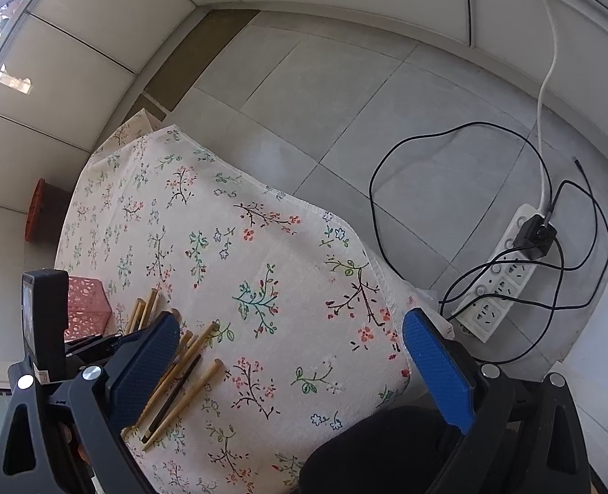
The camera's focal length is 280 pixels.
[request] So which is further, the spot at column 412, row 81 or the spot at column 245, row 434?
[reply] the spot at column 412, row 81
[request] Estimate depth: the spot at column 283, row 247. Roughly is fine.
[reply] 21cm
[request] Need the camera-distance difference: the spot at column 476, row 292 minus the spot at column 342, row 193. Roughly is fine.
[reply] -14cm
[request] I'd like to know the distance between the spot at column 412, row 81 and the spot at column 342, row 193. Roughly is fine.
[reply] 28cm
